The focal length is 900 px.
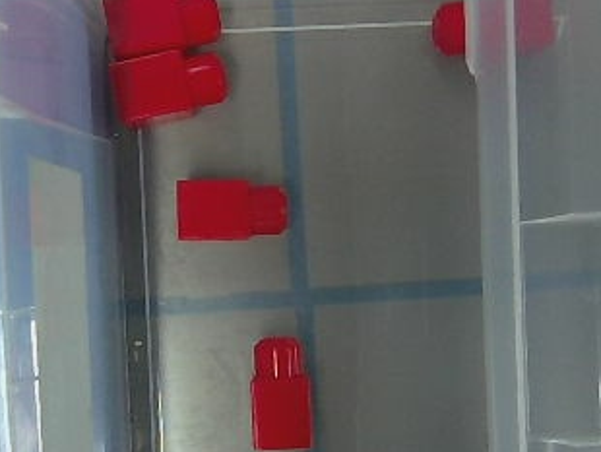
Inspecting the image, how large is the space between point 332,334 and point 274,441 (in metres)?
0.072

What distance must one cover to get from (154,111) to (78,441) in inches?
6.67

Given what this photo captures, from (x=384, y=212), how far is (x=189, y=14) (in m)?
0.147

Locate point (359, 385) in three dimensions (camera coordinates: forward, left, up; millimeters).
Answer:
(495, -33, -88)

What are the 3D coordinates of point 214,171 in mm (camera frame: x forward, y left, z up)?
(491, 47, 29)

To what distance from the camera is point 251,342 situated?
1.613ft

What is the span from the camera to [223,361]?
490mm

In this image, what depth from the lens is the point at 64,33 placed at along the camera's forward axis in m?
0.407

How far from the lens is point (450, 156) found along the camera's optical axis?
50.0 centimetres

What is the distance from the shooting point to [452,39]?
1.568 feet

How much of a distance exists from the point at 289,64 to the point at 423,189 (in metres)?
0.099

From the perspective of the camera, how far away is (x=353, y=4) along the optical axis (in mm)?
497

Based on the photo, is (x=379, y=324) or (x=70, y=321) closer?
(x=70, y=321)

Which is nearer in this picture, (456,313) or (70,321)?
(70,321)

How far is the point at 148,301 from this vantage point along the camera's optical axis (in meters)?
0.488

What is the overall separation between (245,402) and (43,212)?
18.1cm

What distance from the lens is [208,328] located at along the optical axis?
49.0cm

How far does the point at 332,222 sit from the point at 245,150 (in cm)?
6.1

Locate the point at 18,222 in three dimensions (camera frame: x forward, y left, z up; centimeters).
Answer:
(33.2, 10.6, 0.2)

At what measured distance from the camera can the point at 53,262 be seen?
369 mm

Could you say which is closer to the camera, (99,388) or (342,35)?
(99,388)
